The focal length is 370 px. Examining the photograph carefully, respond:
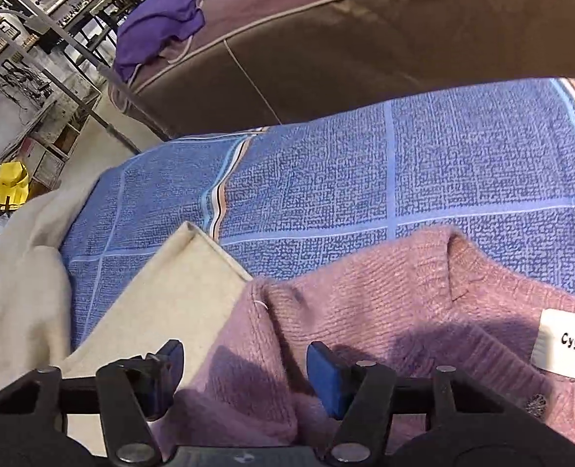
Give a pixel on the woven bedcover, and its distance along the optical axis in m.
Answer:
(345, 172), 0.256 m

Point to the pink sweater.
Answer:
[394, 309]

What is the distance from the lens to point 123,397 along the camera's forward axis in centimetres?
6.8

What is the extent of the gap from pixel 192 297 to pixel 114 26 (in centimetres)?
321.1

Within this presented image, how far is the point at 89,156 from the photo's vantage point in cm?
227.1

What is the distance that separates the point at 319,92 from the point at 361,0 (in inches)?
8.39

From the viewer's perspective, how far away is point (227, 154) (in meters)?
0.34

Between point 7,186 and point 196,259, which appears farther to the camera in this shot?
point 7,186

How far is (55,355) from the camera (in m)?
0.30

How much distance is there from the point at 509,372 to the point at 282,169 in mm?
218

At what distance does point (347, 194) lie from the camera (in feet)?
0.80

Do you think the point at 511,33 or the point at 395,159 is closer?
the point at 395,159

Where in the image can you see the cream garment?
(168,300)

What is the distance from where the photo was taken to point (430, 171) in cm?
22.5

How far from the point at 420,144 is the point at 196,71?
0.56 metres

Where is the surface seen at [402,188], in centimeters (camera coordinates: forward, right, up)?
(22.7, 7.4, 2.9)

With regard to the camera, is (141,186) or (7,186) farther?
(7,186)

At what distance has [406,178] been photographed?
229 millimetres

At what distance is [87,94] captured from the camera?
2835 mm

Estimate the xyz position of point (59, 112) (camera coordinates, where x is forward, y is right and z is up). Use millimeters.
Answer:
(2505, -1851, 1057)

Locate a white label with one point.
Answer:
(568,343)
